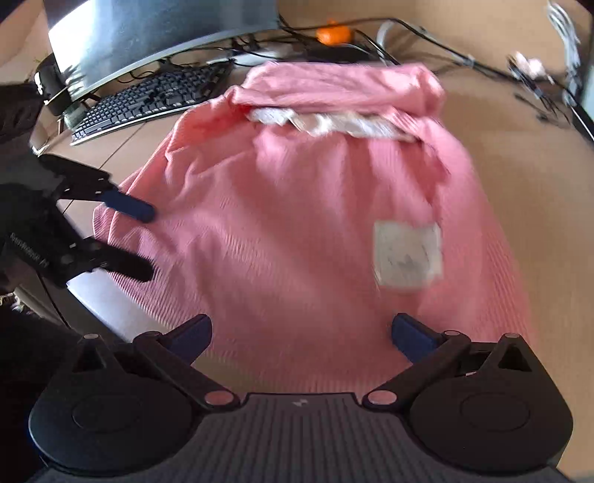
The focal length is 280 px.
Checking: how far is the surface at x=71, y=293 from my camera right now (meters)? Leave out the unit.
0.219
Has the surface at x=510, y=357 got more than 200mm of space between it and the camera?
No.
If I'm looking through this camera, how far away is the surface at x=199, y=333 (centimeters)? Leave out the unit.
11.1
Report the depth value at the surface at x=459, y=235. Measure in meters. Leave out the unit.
0.156
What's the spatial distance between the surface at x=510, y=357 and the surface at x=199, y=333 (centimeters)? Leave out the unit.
12.1
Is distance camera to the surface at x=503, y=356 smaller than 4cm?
No.
